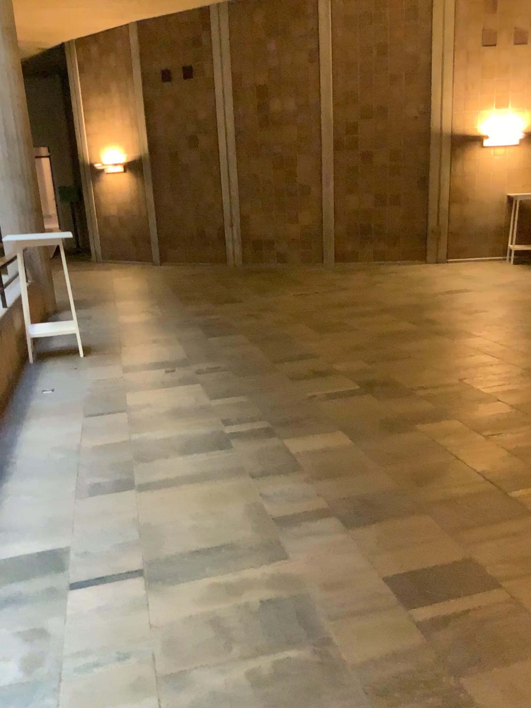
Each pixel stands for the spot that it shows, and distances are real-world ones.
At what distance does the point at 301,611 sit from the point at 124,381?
307 cm

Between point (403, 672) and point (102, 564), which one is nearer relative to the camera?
point (403, 672)

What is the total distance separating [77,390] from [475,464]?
307 centimetres

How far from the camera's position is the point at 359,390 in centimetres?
441

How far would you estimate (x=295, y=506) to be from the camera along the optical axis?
9.43 ft

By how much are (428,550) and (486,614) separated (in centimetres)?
40

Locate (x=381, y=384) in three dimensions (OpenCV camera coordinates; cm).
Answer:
(90, 29, 450)

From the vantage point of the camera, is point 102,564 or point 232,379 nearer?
point 102,564

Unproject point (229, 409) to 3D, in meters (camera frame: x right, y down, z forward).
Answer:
(-0.25, 0.45, 4.18)

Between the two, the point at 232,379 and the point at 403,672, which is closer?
the point at 403,672

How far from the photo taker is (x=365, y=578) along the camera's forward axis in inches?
91.2

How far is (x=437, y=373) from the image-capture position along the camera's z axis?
466 centimetres

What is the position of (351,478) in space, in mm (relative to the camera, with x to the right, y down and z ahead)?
(462, 703, 3121)

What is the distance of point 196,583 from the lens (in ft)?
7.66

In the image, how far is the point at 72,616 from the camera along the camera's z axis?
219 cm

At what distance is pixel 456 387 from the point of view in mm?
4359

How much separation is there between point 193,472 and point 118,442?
691mm

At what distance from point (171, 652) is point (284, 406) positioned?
2.31m

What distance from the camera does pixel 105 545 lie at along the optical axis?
2.62 m

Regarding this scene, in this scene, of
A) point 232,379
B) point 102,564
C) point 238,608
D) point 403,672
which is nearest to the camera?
point 403,672

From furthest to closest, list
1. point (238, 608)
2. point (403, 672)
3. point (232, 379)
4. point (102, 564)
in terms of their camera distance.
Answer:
point (232, 379)
point (102, 564)
point (238, 608)
point (403, 672)

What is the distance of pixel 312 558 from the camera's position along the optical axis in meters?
2.45

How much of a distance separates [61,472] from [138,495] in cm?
58
